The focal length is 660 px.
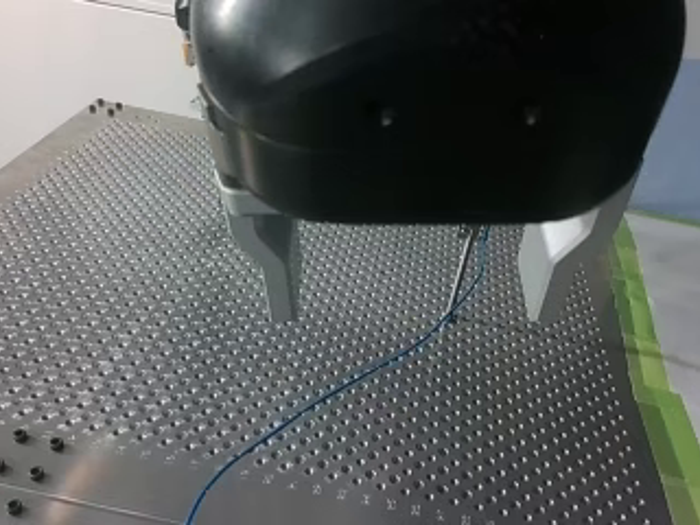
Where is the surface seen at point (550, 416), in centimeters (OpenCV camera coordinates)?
(19.1, 14.7, 62.7)

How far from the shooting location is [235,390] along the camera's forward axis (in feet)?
1.974

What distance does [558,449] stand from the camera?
0.594 m

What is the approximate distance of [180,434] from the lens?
552 mm

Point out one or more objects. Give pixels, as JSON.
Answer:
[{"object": "thin metal post", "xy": [460, 267]}]

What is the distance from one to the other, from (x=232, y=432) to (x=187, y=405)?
0.165ft

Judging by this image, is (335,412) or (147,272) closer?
(335,412)

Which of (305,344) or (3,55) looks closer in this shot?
(305,344)

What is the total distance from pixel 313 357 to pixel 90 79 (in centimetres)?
118.7

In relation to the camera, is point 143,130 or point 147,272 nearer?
point 147,272

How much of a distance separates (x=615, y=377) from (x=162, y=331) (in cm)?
46.7

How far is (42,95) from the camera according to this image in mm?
1599

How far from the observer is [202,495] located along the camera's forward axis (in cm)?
50.5

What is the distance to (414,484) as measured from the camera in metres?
0.540

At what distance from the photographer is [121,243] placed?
769 mm

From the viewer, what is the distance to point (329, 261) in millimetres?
801

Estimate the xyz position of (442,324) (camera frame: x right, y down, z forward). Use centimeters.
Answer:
(10.2, 6.9, 72.6)

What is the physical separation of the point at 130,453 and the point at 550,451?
360 millimetres
